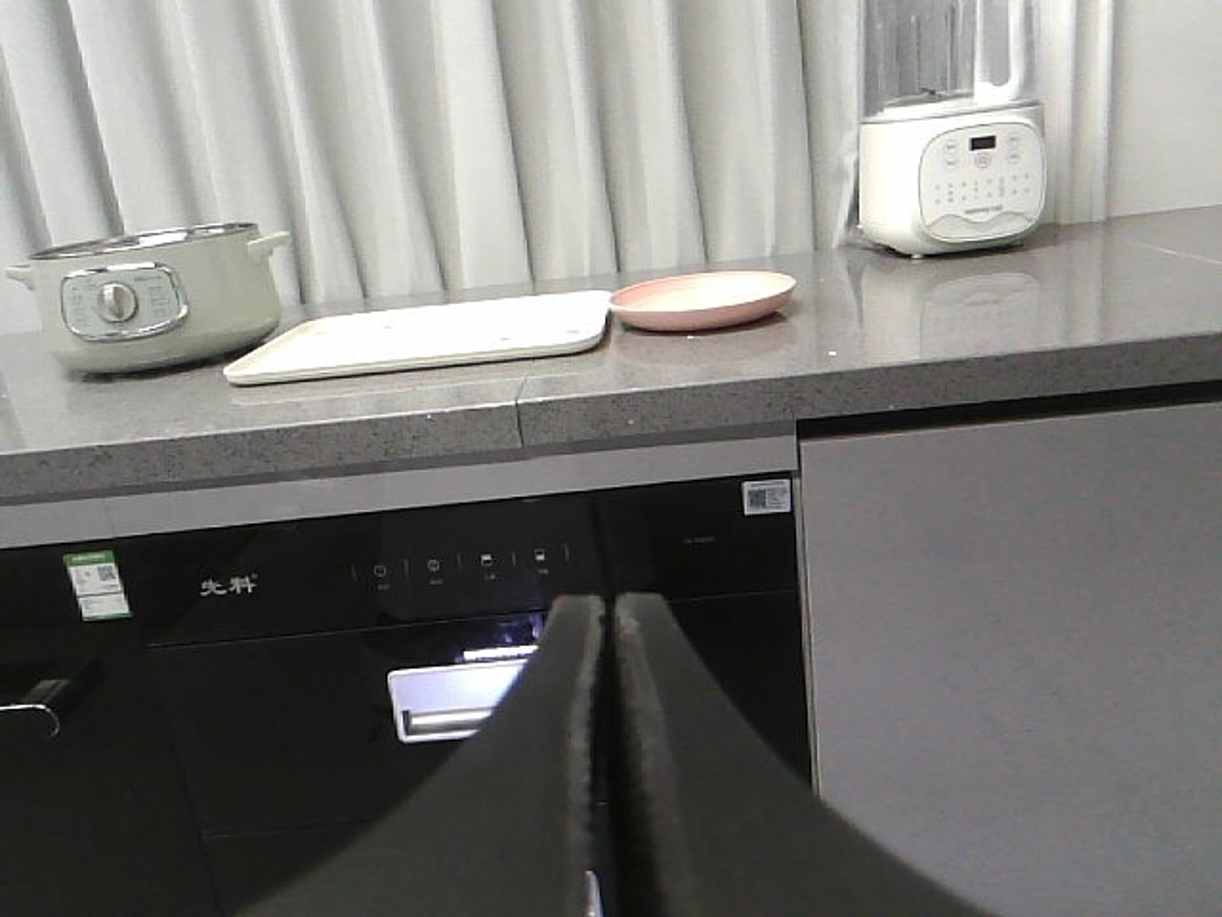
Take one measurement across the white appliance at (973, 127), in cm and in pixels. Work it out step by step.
True size ≈ 20.7 cm
Edges: (862, 127), (1041, 127)
Apparent size = 1041 − 862 = 179 px
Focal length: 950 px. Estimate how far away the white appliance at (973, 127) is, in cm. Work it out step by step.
Distance = focal length × true size ÷ apparent size = 950 × 20.7 ÷ 179 = 109.9 cm
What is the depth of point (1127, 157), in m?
1.307
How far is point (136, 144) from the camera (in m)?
1.354
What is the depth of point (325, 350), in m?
1.027
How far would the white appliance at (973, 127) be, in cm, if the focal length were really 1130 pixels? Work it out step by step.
Distance = focal length × true size ÷ apparent size = 1130 × 20.7 ÷ 179 = 130.7 cm
